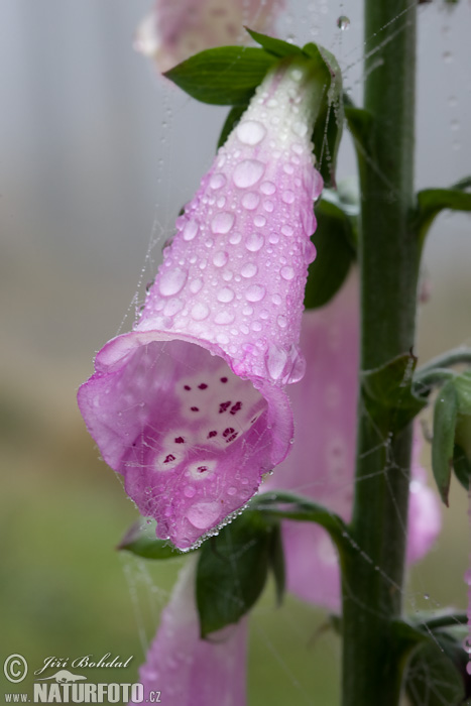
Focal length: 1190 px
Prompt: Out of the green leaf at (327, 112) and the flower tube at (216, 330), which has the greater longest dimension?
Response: the flower tube

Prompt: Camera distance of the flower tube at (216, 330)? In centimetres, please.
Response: 10.2 cm

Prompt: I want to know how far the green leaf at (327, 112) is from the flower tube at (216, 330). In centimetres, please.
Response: 3.6 cm

